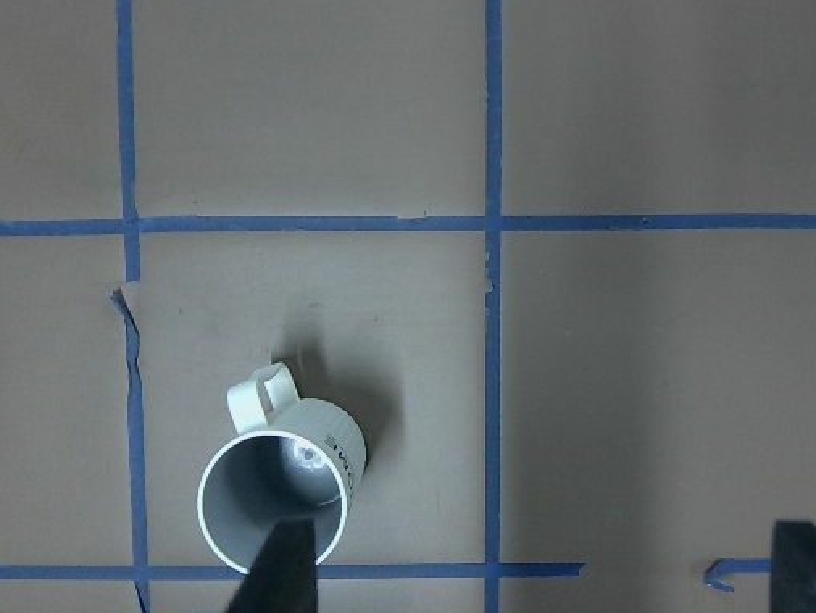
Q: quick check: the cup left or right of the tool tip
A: left
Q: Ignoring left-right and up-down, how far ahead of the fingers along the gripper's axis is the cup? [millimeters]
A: 335 mm
